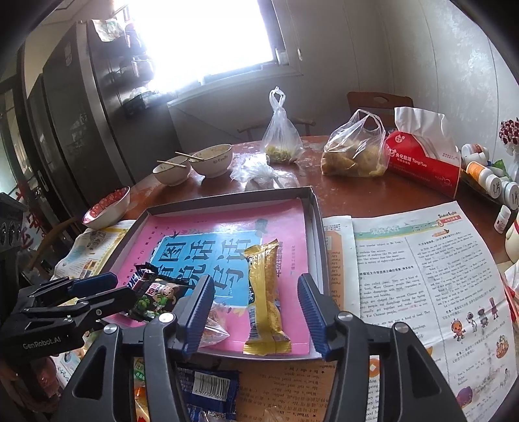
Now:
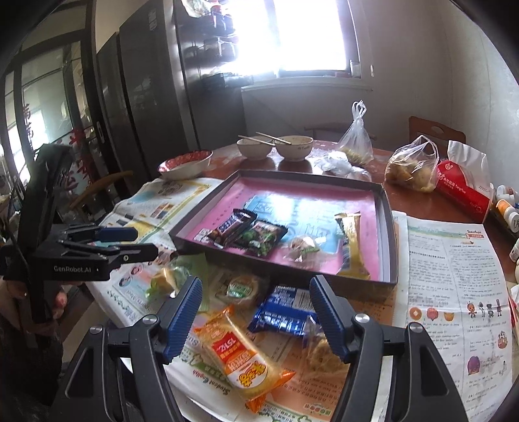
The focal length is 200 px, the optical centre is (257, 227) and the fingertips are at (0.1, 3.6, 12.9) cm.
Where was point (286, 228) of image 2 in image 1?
[188, 282]
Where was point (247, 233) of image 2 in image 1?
[141, 301]
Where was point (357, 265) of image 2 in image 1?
[269, 332]
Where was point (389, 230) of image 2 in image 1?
[323, 255]
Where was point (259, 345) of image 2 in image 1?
out of view
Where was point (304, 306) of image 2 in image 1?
[205, 391]
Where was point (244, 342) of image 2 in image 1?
out of view
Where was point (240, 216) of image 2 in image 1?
[142, 274]
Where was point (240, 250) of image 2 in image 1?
[137, 322]
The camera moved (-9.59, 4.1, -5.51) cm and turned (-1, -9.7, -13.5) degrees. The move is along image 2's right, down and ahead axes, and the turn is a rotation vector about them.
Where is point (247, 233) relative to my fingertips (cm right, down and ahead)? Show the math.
In image 1: (141, 301)
Lens distortion: too large to triangulate
Depth by eye ≈ 25.5 cm
Right of the camera = (x − centre x) × depth / focal length = (247 − 257) × 25.5 / 200 = -1.3 cm
Down from the camera = (y − centre y) × depth / focal length = (233 − 227) × 25.5 / 200 = 0.8 cm
From the fingertips = (right, down, depth) − fingertips = (-1.3, 0.8, 25.5) − (0.1, 3.6, 12.9) = (-1.4, -2.8, 12.6) cm
Between the fingers? no
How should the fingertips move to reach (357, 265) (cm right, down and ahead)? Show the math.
In image 1: (269, 332)
Lens distortion: too large to triangulate
Depth by eye ≈ 19.5 cm
Right of the camera ≈ 11.0 cm
Down from the camera ≈ 4.2 cm
From the fingertips = (right, down, depth) − fingertips = (11.0, 4.2, 19.5) − (0.1, 3.6, 12.9) = (10.9, 0.6, 6.6) cm
Between the fingers? no
